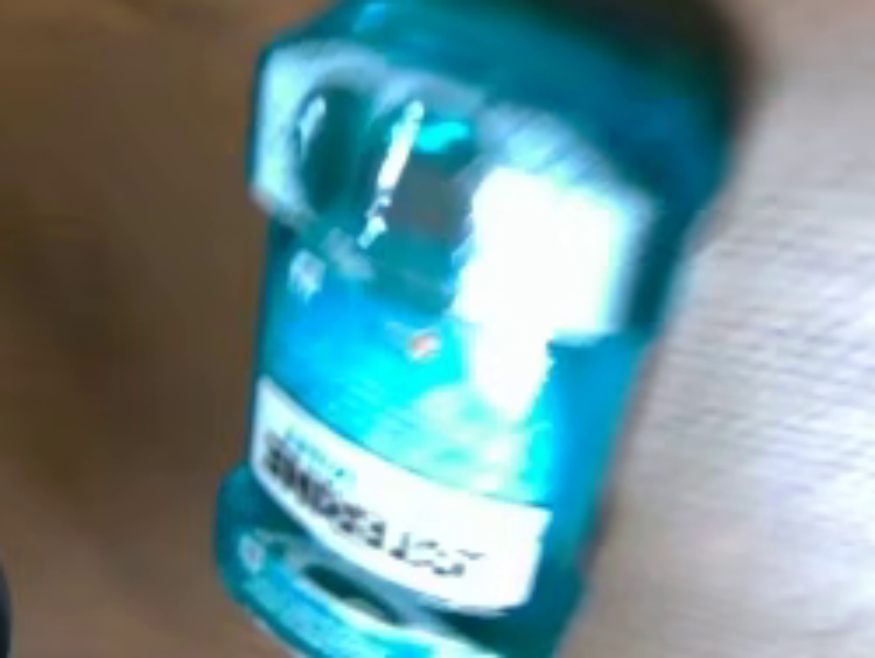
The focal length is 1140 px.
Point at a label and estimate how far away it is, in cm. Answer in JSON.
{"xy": [432, 537], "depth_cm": 19.6}
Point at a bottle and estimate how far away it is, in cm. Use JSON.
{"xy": [488, 138], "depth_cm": 16.7}
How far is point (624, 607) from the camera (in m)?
0.23
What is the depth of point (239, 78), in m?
0.22
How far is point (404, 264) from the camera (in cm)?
17.6
